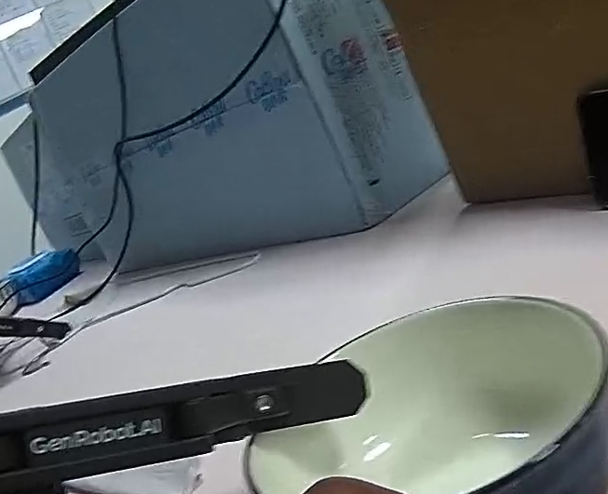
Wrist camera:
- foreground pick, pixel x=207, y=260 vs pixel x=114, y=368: Pixel x=114, y=368
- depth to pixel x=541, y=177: 49.4 cm
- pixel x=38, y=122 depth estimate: 89.4 cm
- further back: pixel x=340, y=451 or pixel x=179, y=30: Pixel x=179, y=30
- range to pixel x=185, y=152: 70.8 cm
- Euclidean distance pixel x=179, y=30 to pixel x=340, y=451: 50.0 cm
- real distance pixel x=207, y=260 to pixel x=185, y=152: 12.7 cm
